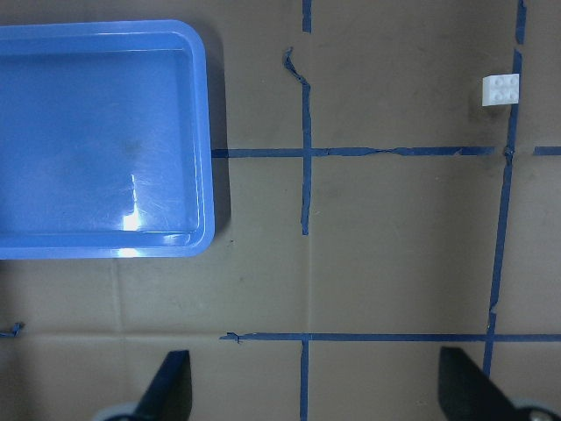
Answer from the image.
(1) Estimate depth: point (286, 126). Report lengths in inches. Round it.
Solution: I'd say 19 in.
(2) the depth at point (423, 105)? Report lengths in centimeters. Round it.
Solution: The camera is 47 cm from point (423, 105).
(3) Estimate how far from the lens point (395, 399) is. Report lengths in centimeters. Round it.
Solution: It's 54 cm away.
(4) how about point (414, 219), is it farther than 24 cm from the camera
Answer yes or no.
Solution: Yes
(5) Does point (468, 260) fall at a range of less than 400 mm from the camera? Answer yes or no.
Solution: No
